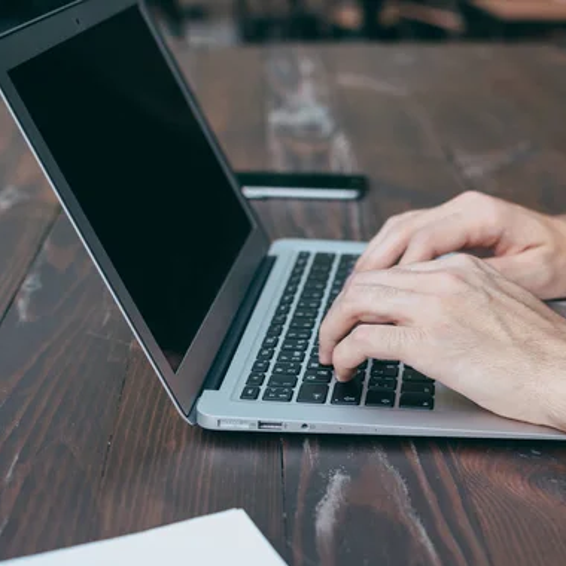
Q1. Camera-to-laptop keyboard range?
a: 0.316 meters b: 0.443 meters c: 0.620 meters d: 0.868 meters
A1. d

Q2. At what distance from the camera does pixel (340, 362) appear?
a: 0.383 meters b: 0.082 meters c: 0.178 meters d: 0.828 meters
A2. d

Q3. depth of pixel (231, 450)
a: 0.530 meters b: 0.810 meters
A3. b

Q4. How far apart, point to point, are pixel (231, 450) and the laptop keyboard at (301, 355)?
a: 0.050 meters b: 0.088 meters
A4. b

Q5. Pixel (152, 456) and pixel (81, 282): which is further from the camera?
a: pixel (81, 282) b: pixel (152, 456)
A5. a

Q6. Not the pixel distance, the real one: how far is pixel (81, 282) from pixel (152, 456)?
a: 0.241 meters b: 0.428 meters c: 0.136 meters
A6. a

